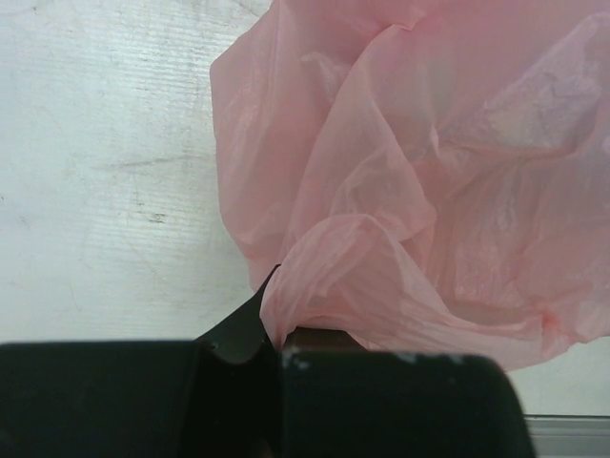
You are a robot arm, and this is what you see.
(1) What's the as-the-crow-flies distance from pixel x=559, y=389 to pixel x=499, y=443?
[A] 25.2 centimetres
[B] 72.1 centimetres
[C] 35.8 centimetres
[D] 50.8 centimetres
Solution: [C] 35.8 centimetres
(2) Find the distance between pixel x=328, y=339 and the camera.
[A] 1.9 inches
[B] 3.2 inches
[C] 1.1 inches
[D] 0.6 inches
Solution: [B] 3.2 inches
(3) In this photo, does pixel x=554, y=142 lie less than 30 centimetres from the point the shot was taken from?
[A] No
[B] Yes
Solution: [B] Yes
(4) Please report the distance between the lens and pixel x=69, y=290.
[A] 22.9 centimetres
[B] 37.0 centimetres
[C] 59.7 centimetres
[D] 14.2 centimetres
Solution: [A] 22.9 centimetres
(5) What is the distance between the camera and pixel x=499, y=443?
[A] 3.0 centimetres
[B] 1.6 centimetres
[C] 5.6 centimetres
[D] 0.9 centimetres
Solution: [A] 3.0 centimetres
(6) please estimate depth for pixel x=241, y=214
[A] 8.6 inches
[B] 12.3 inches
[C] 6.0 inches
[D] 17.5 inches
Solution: [A] 8.6 inches
